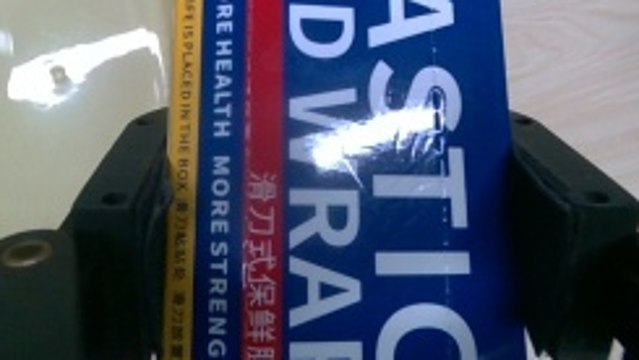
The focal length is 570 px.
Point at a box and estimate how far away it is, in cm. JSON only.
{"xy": [342, 322], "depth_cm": 8.3}
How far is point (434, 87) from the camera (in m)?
0.094
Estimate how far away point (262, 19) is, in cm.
9.3
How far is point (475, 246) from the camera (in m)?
0.088
